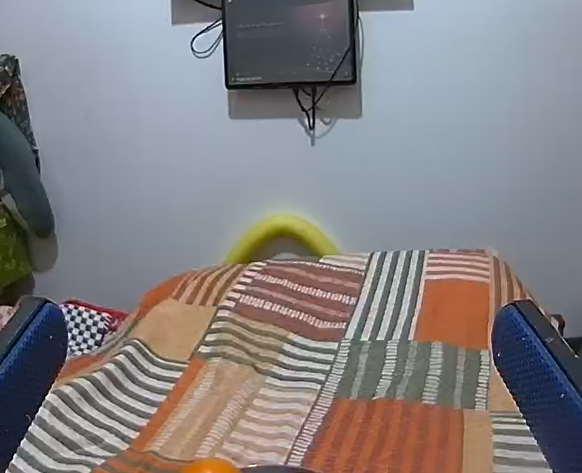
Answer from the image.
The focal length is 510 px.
(1) Please report the distance between the lens and the spot at (419, 448). Answer in feet. Format: JSON
Solution: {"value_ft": 1.7}
(2) What's the depth to the spot at (238, 36) in feet? Format: JSON
Solution: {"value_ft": 4.6}
(3) Which is the closer of the two, the spot at (259, 463) or the spot at (23, 29)? Format: JSON
Solution: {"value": "spot at (259, 463)"}
(4) Distance of the spot at (318, 217) from the lens in feet? Format: JSON
Solution: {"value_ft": 5.3}
(5) Using depth, how far is the spot at (23, 29) from the spot at (338, 210) in feet? Format: JSON
Solution: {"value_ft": 4.3}
(6) Range to the spot at (338, 210) in feet? Format: JSON
Solution: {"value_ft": 5.2}
(7) What depth does the camera see the spot at (467, 225) at in feet? Format: JSON
Solution: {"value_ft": 5.1}
(8) how far the spot at (318, 217) from the spot at (467, 225)
Answer in feet. Format: JSON
Solution: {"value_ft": 1.6}
